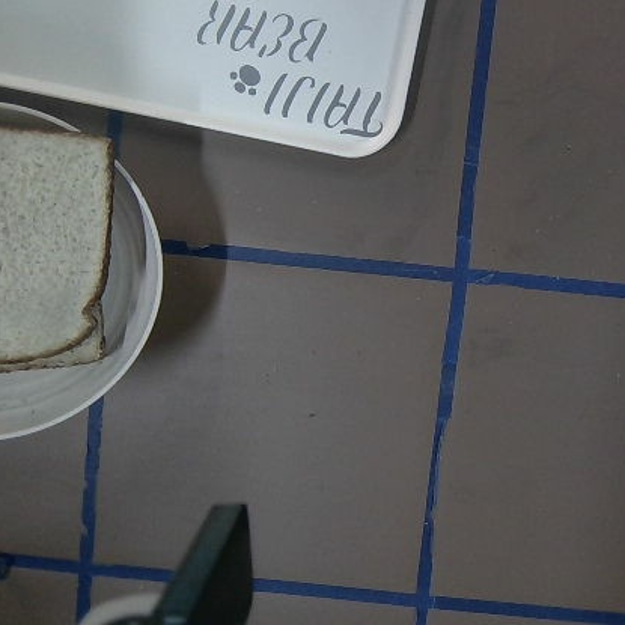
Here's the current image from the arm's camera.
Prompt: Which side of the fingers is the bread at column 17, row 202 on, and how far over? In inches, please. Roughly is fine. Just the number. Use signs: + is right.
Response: -9

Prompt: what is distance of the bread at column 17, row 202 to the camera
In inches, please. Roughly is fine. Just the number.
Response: 16

